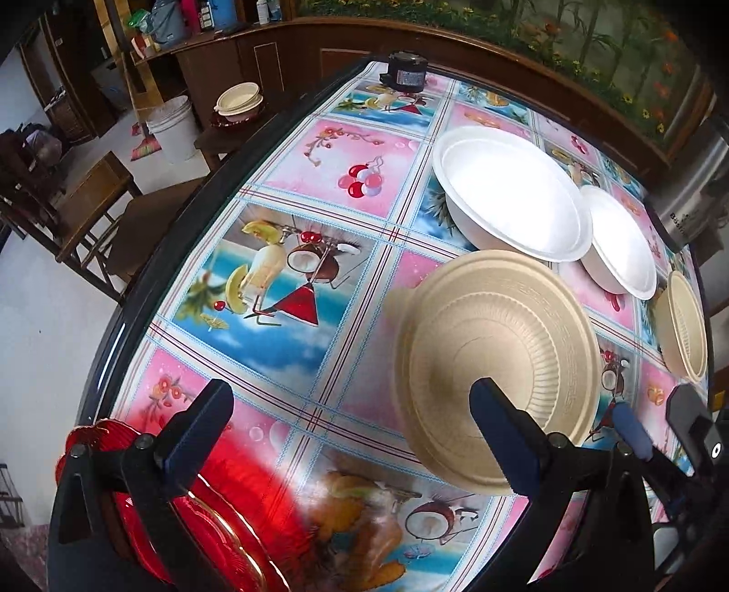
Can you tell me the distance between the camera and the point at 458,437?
15.4 centimetres

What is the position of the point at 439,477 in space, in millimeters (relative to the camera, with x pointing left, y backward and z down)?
(-44, -112, 87)

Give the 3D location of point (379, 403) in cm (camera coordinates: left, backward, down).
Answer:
(-1.8, -16.6, 6.5)

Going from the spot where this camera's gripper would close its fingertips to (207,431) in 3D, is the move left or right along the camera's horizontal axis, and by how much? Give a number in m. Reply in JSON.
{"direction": "left", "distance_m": 0.049}

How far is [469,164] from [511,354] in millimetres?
162

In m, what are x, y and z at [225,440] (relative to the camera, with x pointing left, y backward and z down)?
(0.081, -0.154, 0.093)

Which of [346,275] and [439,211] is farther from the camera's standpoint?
[439,211]

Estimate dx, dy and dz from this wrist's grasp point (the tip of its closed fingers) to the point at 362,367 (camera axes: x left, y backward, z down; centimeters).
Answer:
(-0.8, -4.5, 0.9)

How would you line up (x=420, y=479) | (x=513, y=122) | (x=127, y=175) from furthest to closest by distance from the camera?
(x=127, y=175) → (x=513, y=122) → (x=420, y=479)

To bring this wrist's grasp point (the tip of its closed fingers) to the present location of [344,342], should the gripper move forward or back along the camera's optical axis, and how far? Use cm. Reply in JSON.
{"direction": "forward", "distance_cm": 5.1}

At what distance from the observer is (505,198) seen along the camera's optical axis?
220mm

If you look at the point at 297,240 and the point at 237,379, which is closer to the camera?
the point at 237,379

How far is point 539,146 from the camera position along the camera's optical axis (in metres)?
0.284

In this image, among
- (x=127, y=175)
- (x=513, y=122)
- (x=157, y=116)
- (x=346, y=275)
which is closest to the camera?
(x=346, y=275)

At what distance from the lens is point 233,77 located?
0.892 m

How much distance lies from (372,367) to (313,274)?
0.256ft

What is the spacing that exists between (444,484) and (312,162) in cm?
29.1

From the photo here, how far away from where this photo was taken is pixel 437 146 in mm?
187

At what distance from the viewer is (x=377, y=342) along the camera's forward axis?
0.597 feet

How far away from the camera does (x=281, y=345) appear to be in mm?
181

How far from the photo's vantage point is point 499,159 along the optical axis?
0.209 m

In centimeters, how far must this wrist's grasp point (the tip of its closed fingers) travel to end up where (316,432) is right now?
6.0

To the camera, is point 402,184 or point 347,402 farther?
point 402,184

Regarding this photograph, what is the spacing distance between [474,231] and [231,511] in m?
0.253

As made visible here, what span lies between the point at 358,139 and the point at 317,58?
107.0 centimetres

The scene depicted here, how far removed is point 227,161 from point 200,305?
0.169 meters

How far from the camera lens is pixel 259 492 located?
0.463 feet
